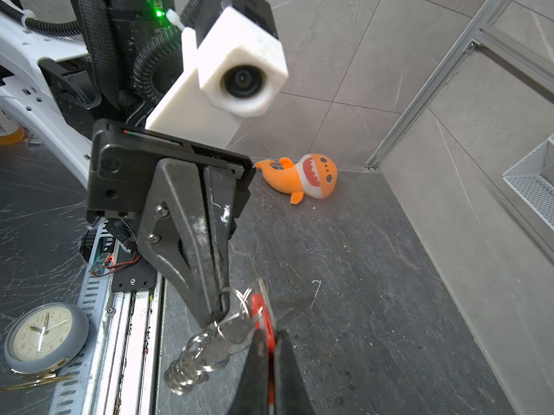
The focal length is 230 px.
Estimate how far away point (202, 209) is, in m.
0.12
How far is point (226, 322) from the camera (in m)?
0.11
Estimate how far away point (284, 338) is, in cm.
8.5
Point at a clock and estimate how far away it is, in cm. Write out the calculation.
Position in the image: (46, 338)
Edge pixels: (29, 311), (63, 365)
Span in the image = √((63 − 29)² + (365 − 311)²) = 64 px
Actual span ≈ 9.0 cm
Distance from the camera = focal length × actual span / span in the image = 230 × 9.0 / 64 = 32.3 cm
